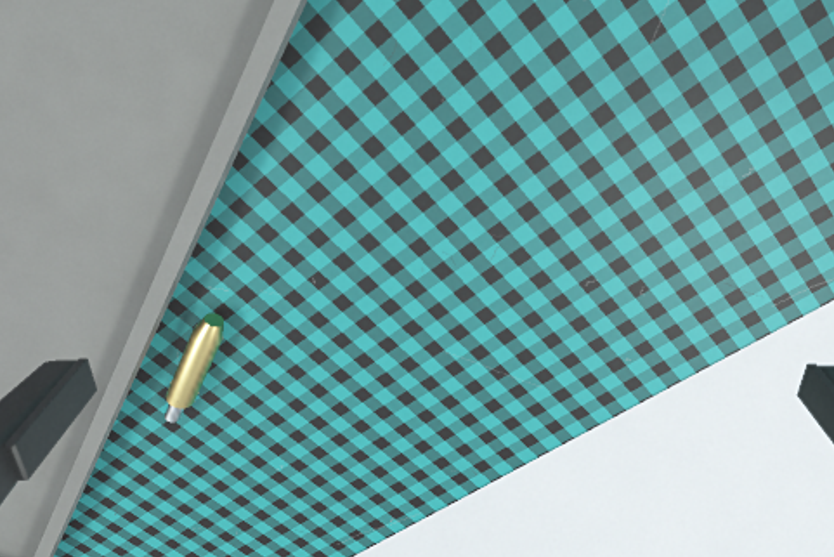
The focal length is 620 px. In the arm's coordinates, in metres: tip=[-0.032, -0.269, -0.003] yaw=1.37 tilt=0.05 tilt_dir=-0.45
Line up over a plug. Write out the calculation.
Plug: at (195, 365)
Where the gripper would land: (450, 145)
Offset right in the image ≈ -0.084 m
Offset up in the image ≈ -0.073 m
Image right, in the arm's axes = (cos(yaw), sin(yaw)) = (cos(1.37), sin(1.37)) = (0.199, 0.980)
Image up, in the arm's axes = (-sin(yaw), cos(yaw)) = (-0.980, 0.199)
Move = offset right × image right + offset up × image up = -0.084 × (0.199, 0.980) + (-0.073) × (-0.980, 0.199) = (0.055, -0.097) m
Target = tip + move = (-0.032, -0.269) + (0.055, -0.097) = (0.023, -0.366) m
Length of the move = √(0.055² + (-0.097)²) = 0.112 m
Lined up before moving (within 0.02 m)? 0.112 ≥ 0.02, so no
